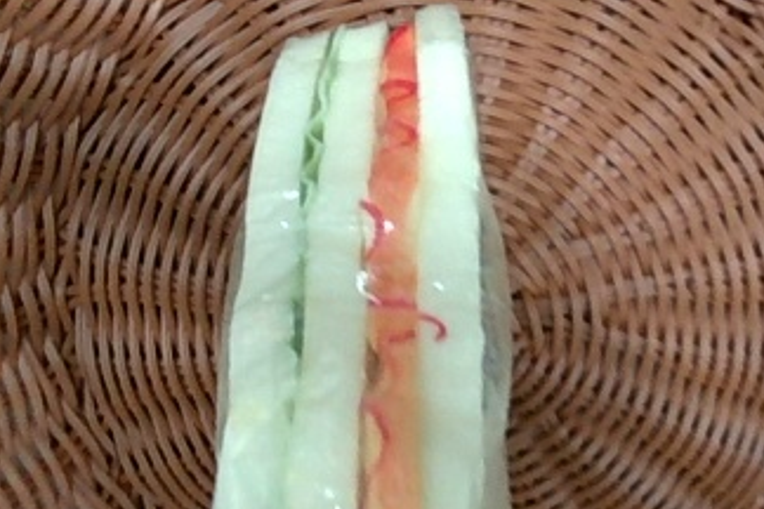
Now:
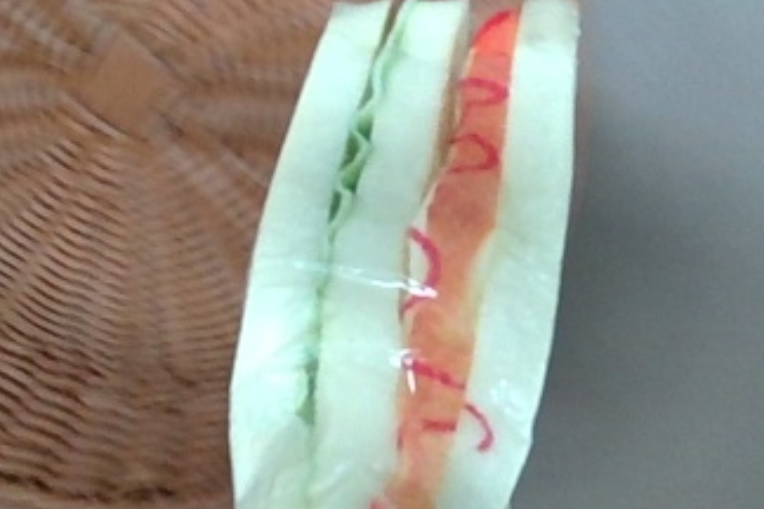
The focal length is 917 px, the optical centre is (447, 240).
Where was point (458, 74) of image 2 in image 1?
moved
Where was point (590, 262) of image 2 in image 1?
out of view
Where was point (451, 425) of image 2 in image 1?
moved
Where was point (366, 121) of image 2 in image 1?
moved
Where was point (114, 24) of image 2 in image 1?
hidden
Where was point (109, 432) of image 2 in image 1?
out of view
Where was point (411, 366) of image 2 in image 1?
moved
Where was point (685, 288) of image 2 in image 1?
out of view
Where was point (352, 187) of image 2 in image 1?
moved
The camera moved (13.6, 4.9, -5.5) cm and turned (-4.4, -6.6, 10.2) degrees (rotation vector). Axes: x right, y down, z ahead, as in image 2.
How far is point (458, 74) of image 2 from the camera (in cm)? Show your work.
Same point in image 1: it moved, so can't triangulate
Depth ≈ 15.6 cm
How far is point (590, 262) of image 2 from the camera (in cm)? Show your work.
Same point in image 1: out of view, so can't triangulate
Depth ≈ 31.9 cm
